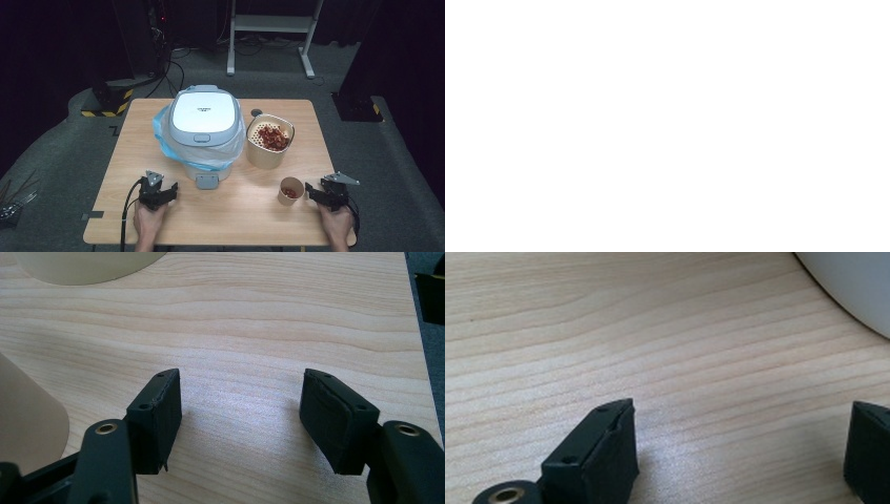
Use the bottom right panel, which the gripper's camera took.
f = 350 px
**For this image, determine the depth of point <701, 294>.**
5.8in

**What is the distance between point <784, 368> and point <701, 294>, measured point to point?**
1.9in

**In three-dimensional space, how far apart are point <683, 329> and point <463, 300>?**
3.6in

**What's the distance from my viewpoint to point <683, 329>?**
5.4in

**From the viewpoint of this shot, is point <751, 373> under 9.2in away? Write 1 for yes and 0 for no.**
1

